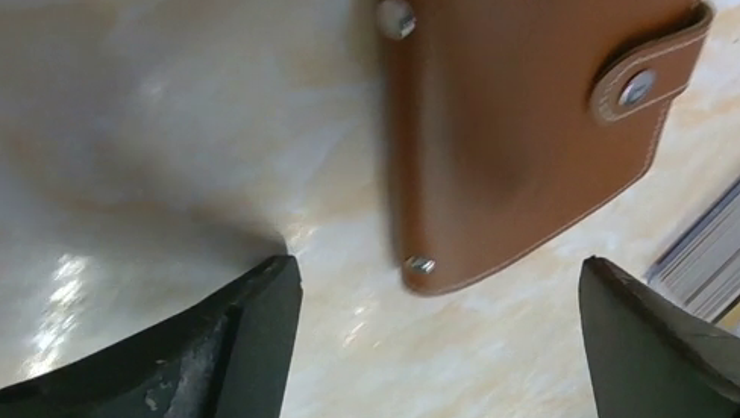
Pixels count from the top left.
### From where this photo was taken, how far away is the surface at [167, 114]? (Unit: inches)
Approximately 4 inches.

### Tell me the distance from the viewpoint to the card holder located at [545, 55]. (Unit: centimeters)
Approximately 12 centimeters.

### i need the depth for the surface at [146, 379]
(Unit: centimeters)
Approximately 8 centimeters.

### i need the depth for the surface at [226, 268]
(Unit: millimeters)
Approximately 143 millimeters.

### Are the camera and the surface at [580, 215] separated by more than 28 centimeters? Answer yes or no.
No.

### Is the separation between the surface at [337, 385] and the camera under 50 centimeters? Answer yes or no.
Yes.

